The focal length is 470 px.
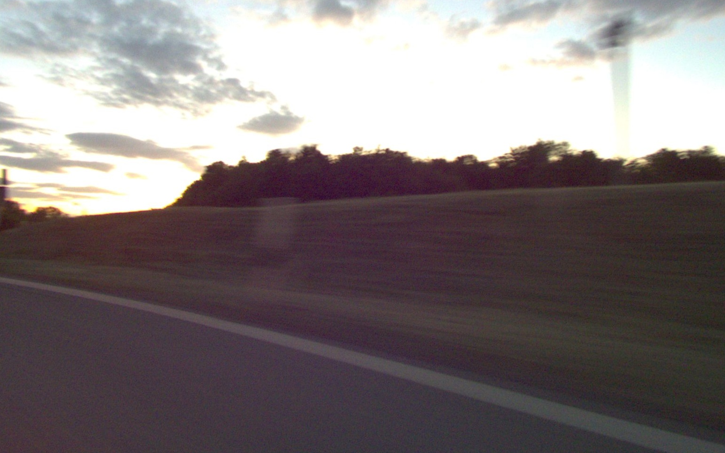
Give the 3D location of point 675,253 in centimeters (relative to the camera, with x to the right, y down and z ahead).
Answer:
(487, 39, 769)

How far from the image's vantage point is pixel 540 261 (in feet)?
27.3

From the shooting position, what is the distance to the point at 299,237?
11.6m

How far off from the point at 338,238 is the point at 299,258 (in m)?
1.14

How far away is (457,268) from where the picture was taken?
8.67m

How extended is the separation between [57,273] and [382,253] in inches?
297

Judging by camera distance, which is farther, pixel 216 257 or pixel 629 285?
pixel 216 257

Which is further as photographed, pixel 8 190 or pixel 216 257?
pixel 8 190

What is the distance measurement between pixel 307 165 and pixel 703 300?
73.5m

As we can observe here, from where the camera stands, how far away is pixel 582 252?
8.38m

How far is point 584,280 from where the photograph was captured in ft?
24.3

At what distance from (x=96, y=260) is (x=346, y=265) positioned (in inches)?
302

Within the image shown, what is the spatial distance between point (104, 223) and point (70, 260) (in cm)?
236

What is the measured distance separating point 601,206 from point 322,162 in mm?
68828

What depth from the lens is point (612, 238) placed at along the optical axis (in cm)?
865

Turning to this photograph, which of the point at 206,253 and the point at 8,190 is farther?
the point at 8,190

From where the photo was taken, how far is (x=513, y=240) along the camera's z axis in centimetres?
936

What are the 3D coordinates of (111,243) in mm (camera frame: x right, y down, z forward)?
(-7548, 510, 13674)

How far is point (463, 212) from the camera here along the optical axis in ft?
36.2

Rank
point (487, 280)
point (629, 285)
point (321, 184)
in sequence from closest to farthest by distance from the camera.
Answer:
1. point (629, 285)
2. point (487, 280)
3. point (321, 184)

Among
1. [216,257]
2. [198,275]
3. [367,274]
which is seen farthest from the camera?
[216,257]

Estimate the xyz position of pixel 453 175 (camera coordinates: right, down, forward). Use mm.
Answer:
(15225, -8347, 79854)

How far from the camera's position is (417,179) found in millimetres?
75353
